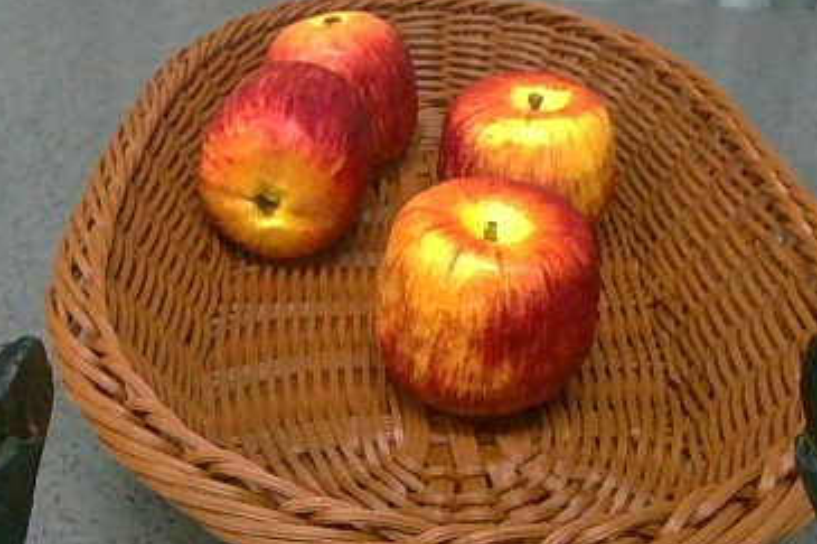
(1) How far in the gripper's pointing direction does the red apple @ <354, 43> lie beyond the fingertips, in m?
Solution: Roughly 0.28 metres
(2) How far in the gripper's pointing direction does the brown woven wicker basket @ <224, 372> lie beyond the fingertips, in m?
Solution: Roughly 0.14 metres
(3) camera image wise should i go up or down to be aiming at the brown woven wicker basket
Solution: Down
(4) Tell me if the brown woven wicker basket is further right than the fingers. (Y/N)
Solution: N
